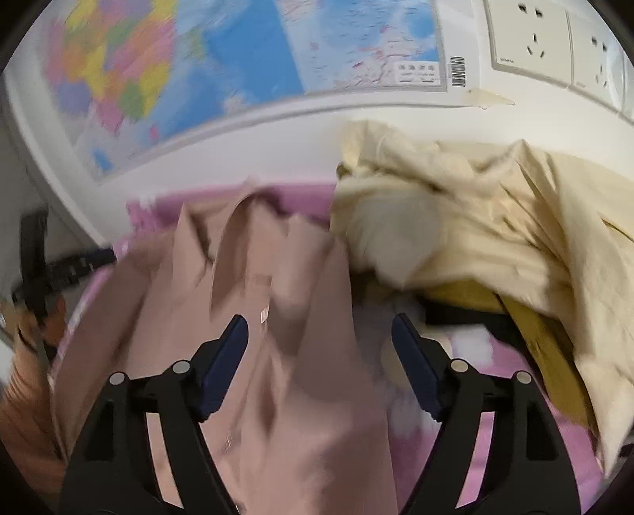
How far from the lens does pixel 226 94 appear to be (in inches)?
8.59

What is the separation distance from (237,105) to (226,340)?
25.5 cm

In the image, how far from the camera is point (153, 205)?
0.402 metres

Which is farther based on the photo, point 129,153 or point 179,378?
point 129,153

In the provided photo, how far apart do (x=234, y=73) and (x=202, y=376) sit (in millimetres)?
275

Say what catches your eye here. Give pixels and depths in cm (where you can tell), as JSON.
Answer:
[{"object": "garment", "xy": [257, 317]}, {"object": "map", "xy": [238, 59], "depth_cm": 18.1}]

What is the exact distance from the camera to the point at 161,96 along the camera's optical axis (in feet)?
0.707

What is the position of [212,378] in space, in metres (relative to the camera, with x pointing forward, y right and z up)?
(0.070, -0.036, -0.040)

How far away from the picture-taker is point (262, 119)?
0.234m

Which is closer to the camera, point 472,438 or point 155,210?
point 472,438

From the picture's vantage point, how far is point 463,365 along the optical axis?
6.7 cm

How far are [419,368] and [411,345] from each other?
0.011m

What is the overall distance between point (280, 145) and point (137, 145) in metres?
0.277

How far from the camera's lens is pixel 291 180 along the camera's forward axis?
0.269 m

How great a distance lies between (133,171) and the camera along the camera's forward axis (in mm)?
354

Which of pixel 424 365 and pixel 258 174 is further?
pixel 258 174

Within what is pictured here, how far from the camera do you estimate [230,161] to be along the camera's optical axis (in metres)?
0.275

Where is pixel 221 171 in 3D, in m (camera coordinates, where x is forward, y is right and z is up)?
(0.288, -0.127, 0.115)
